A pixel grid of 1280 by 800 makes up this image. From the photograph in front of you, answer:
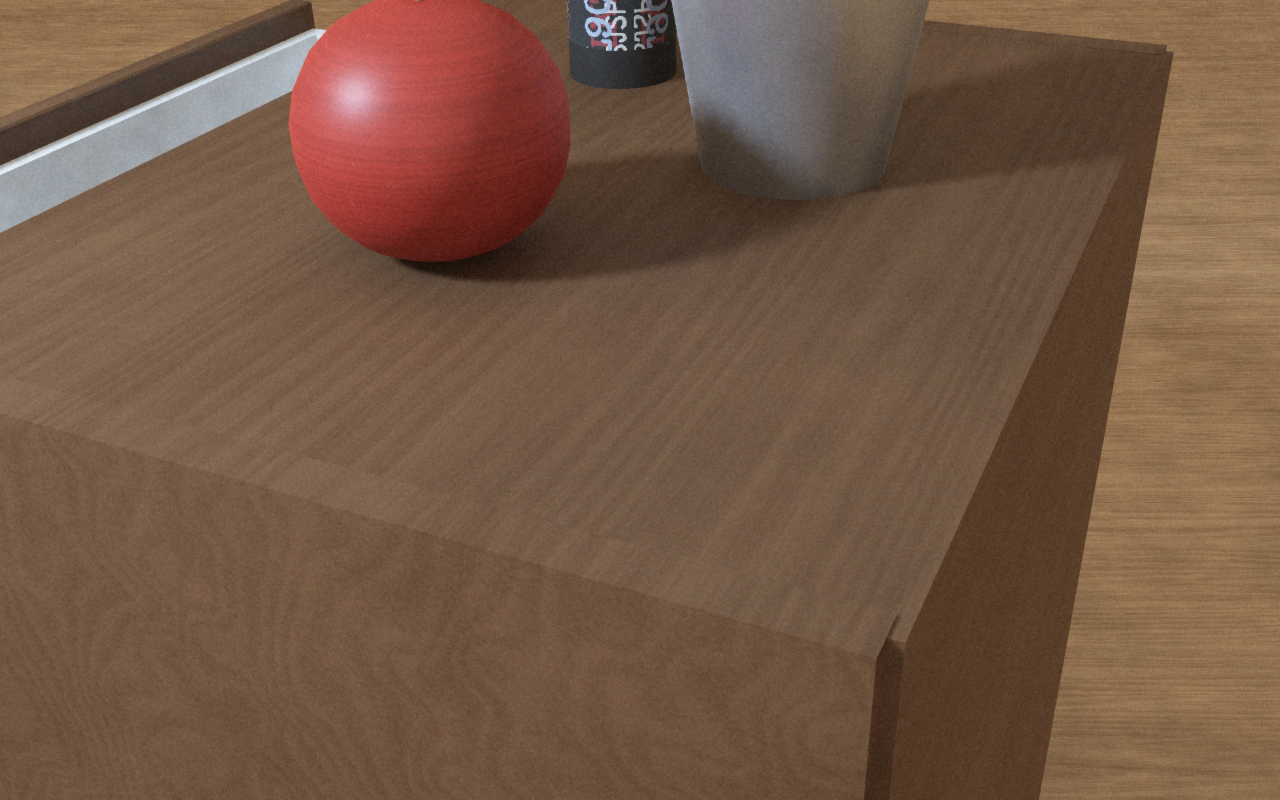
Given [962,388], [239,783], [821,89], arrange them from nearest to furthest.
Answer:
[962,388] → [239,783] → [821,89]

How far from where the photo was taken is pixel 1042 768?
0.75 m

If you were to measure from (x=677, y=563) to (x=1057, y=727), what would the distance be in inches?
27.73

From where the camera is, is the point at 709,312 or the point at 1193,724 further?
the point at 1193,724

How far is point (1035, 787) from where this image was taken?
730 mm

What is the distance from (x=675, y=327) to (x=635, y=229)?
65 mm

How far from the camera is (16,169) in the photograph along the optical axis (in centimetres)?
56.0

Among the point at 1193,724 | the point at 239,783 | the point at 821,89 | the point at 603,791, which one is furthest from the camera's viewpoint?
the point at 1193,724

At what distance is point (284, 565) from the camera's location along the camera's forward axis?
0.32 m

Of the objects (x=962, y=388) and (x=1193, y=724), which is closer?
(x=962, y=388)

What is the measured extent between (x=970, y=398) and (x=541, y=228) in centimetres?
15.1

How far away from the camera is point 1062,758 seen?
34.81 inches

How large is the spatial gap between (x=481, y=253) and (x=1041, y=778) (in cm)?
51.6

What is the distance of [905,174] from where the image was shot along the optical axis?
0.46 metres

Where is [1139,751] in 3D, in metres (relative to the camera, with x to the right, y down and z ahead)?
(0.318, 0.224, 0.888)

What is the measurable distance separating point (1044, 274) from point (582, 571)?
0.18 meters

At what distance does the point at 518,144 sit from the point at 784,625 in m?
0.17

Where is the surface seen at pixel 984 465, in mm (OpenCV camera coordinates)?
(76, 15, 309)

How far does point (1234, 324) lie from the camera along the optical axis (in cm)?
137.8

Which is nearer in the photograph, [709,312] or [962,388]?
[962,388]

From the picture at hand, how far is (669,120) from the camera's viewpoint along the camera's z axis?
0.51 metres

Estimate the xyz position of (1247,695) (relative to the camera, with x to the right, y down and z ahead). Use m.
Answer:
(0.405, 0.197, 0.930)

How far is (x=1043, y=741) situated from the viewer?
0.71 meters
